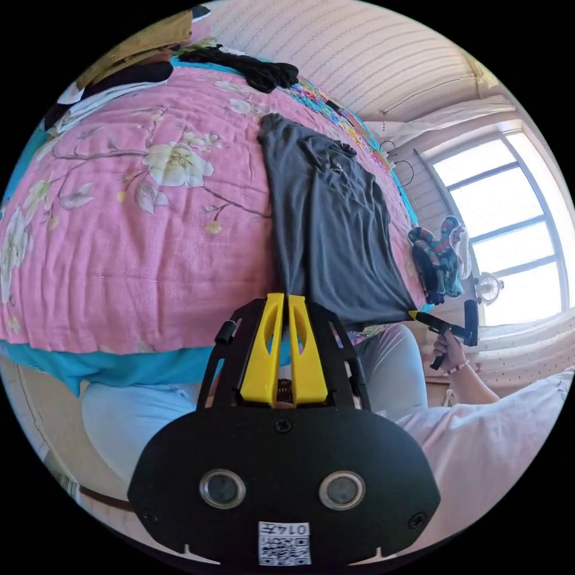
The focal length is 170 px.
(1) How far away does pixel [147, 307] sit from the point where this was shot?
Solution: about 13.8 centimeters
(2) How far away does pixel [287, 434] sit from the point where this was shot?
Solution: about 4.3 centimeters
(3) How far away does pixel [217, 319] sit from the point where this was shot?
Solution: about 18.3 centimeters
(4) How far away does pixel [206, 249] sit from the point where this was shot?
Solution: about 18.3 centimeters
